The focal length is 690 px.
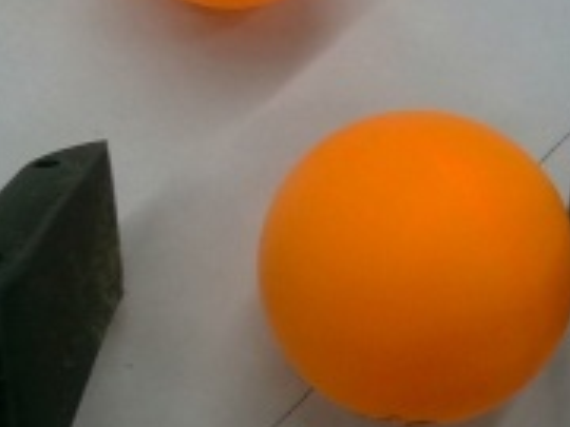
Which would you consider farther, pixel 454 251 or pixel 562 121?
pixel 562 121

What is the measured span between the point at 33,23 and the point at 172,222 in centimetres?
4.4

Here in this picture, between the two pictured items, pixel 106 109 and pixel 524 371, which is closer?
pixel 524 371

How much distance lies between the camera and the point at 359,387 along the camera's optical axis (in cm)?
7.7

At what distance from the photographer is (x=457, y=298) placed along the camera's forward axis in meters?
0.072

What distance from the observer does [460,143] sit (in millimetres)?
78

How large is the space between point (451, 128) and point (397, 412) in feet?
0.110

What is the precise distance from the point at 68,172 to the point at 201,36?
0.048m

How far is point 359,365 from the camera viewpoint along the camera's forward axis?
75mm

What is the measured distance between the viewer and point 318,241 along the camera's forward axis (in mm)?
76

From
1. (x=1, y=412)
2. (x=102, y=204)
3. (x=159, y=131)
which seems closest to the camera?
(x=1, y=412)

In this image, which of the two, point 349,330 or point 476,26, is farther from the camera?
point 476,26

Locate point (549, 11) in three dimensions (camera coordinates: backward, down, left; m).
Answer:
(-0.131, -0.038, -0.050)

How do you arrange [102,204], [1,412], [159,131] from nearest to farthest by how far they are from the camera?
[1,412]
[102,204]
[159,131]

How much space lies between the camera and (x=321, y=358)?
78mm

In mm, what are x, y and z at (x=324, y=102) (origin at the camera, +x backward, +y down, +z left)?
(-120, -19, -7)

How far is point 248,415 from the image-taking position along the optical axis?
0.328ft

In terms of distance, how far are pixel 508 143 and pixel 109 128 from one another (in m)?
0.065

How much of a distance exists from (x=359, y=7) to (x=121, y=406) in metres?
0.080

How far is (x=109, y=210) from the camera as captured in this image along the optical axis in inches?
3.61

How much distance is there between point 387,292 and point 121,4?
7.9 centimetres

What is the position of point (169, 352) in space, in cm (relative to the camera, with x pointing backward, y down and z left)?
(-10.2, 2.1, 1.7)

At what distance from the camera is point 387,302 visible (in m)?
0.072
